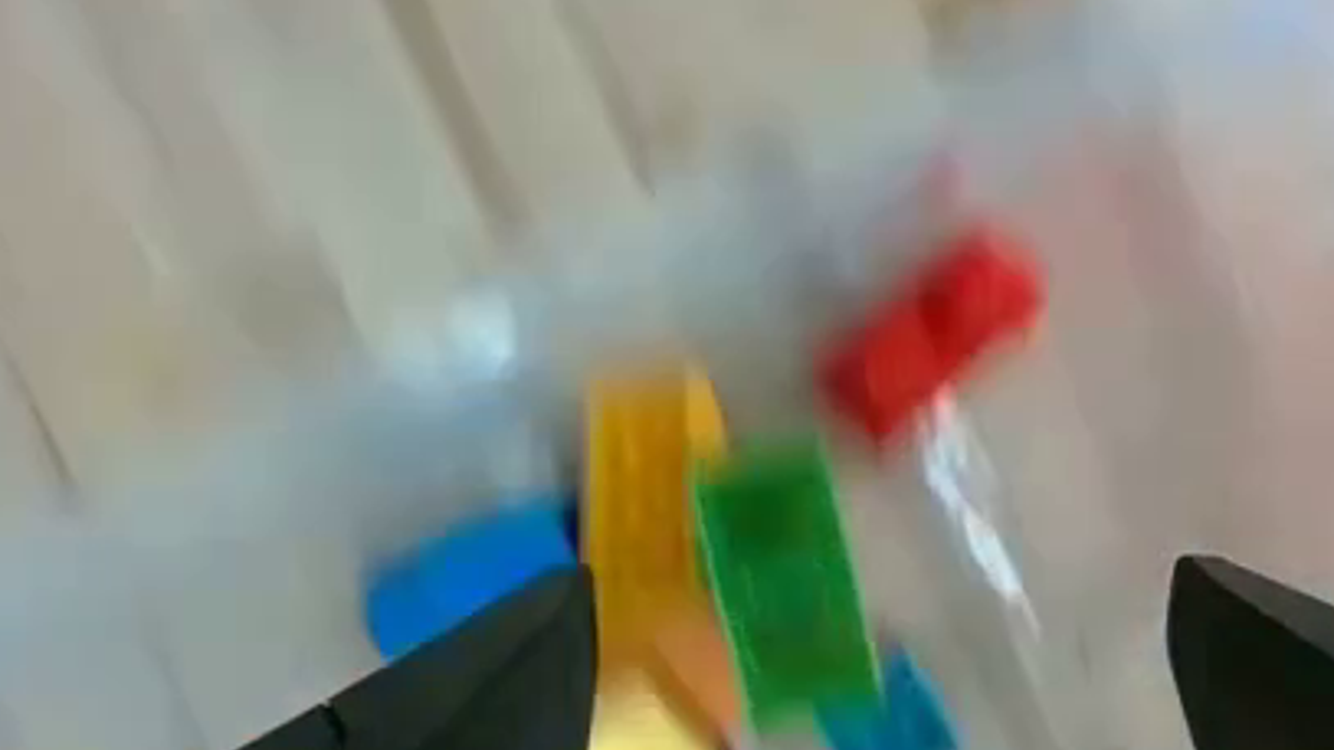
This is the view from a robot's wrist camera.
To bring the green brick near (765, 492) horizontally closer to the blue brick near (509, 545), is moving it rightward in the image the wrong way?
Yes.
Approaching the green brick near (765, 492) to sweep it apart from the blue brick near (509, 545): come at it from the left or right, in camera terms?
Left.
